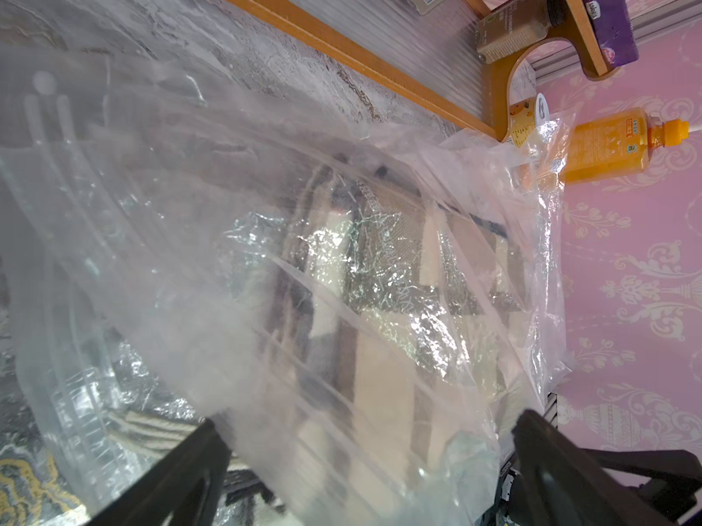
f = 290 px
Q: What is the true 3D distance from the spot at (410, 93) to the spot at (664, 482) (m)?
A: 0.372 meters
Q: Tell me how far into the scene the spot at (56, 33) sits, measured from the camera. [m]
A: 0.155 meters
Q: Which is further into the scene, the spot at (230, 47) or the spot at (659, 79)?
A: the spot at (659, 79)
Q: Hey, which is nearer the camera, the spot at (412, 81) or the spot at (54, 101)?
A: the spot at (54, 101)
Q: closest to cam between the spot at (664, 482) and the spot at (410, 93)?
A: the spot at (664, 482)
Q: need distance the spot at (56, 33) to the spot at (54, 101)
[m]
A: 0.032 meters
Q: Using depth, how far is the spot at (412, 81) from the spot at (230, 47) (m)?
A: 0.180 meters
